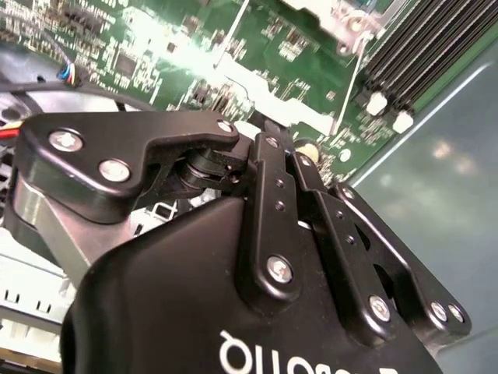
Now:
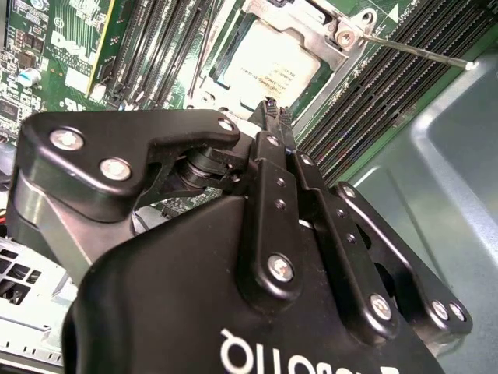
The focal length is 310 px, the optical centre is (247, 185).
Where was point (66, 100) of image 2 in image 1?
out of view
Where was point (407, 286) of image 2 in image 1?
on the gripper
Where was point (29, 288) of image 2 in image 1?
hidden
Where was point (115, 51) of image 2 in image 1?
out of view
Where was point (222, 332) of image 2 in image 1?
on the gripper
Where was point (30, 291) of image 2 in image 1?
hidden
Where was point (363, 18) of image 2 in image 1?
out of view
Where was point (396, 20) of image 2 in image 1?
out of view
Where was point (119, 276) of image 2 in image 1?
on the gripper
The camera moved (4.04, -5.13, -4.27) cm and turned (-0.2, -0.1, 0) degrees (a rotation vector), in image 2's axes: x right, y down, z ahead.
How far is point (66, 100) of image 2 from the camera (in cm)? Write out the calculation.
Match in image 1: out of view, so can't triangulate
Depth by eye: about 19.3 cm
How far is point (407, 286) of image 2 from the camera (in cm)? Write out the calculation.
Match in image 1: it moves with the camera, so can't triangulate
Depth by eye: about 9.9 cm
